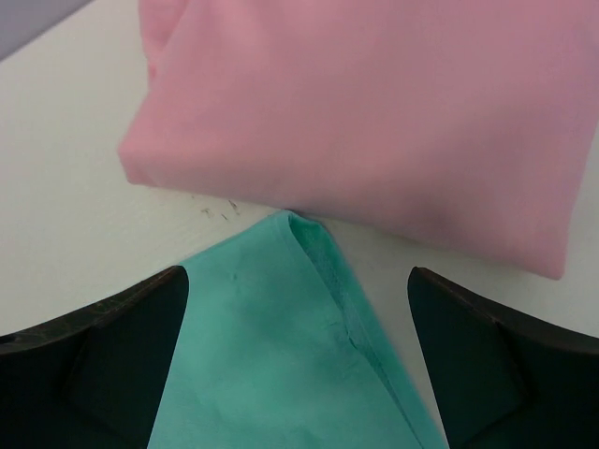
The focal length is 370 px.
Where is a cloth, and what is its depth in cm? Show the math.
Position in the image: (433, 122)
Opposite edges: (152, 79), (589, 141)
Apparent size = √((589 − 152)² + (141 − 79)²) = 441 px
Real size ≈ 22.8 cm
Distance from the camera = focal length × real size ÷ apparent size = 370 × 22.8 ÷ 441 = 19.1 cm
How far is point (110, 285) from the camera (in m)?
0.217
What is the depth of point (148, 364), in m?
0.112
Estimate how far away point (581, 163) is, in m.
0.180
